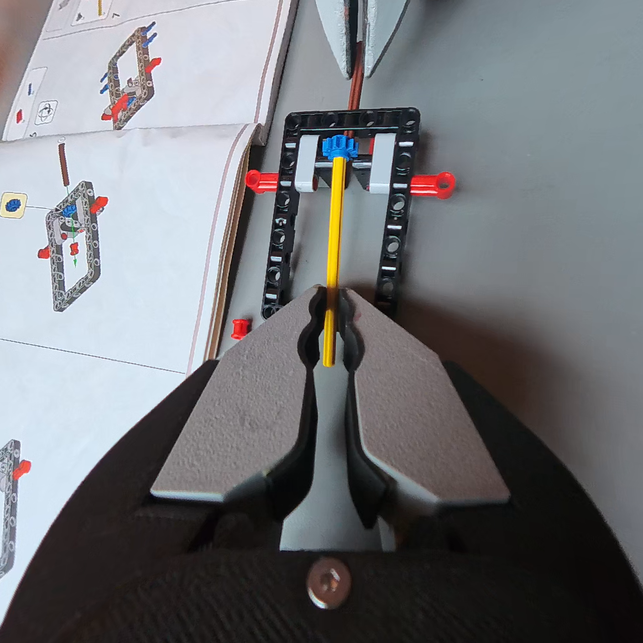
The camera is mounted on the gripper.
Operator: Tell me the distance between the camera and the blue gear at (x=339, y=146). A rough figure will do.
Robot: 0.14 m
Operator: Tell me the distance between the camera and the thin yellow rod at (x=336, y=220). A rough figure will do.
Robot: 0.14 m
Operator: Tell me the distance between the camera and the point at (x=417, y=366). A rough figure will do.
Robot: 0.09 m
Operator: Tell me the distance between the camera and the point at (x=29, y=362). A rough figure will do.
Robot: 0.20 m
Operator: Tell me the distance between the camera and the red pin at (x=433, y=184). A rough figure will do.
Robot: 0.14 m
